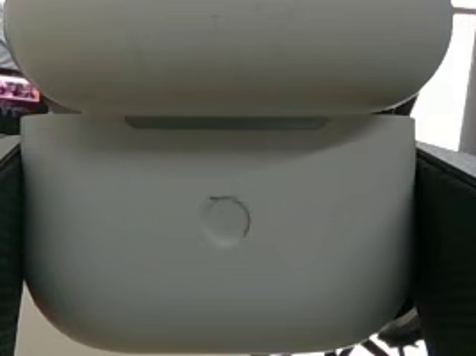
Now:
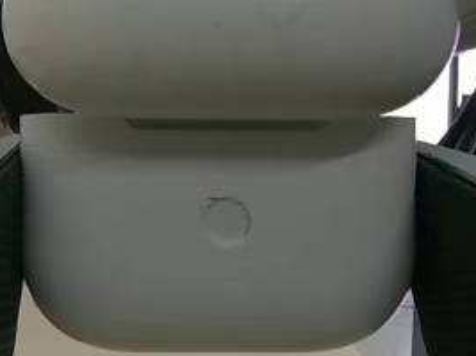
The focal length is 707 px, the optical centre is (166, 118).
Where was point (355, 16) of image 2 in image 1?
moved
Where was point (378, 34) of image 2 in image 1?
moved
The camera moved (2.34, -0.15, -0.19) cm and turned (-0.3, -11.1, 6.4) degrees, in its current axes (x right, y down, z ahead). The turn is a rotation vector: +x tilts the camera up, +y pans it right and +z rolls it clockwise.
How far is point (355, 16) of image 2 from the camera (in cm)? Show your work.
In image 1: it moved, so can't triangulate
Depth ≈ 7.3 cm
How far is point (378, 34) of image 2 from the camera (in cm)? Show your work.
In image 1: it moved, so can't triangulate
Depth ≈ 7.4 cm
